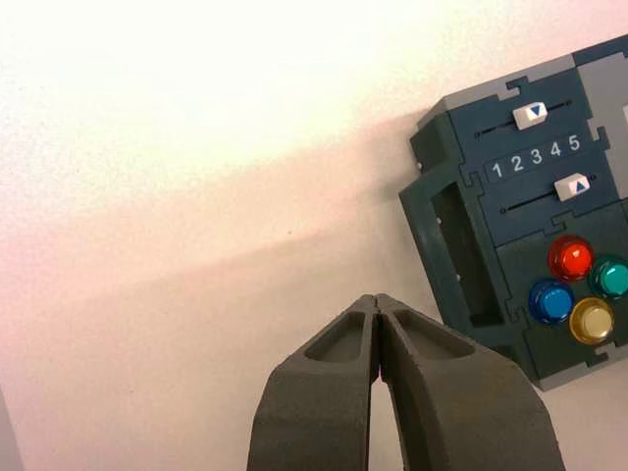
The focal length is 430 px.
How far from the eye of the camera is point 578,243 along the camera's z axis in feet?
0.907

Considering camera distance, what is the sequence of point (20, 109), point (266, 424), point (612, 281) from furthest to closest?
point (20, 109) → point (612, 281) → point (266, 424)

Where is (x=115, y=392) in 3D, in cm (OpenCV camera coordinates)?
(-16.1, 12.7, 35.6)

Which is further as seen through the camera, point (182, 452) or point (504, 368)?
point (182, 452)

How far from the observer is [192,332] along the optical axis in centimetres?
35.5

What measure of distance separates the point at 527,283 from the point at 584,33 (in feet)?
0.813

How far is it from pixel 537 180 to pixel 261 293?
0.227 meters

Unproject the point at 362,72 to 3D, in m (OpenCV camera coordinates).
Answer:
(0.041, -0.137, 0.355)

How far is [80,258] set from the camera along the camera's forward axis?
354 millimetres

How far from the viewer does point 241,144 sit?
1.160 ft

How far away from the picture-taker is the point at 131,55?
0.351 meters

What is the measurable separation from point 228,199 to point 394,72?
176 mm

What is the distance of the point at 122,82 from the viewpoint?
0.351m

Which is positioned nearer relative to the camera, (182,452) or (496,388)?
(496,388)

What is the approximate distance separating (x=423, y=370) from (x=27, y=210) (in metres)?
0.368

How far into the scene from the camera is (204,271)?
0.355m

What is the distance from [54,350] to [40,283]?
0.056 metres

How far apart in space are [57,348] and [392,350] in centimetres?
33.8

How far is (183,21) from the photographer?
0.351 m

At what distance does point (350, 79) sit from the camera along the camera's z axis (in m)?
0.355

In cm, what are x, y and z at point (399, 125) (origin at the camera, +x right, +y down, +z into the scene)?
(7.3, -9.4, 35.7)

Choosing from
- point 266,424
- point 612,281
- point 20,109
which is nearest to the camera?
point 266,424

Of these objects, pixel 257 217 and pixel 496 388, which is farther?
pixel 257 217
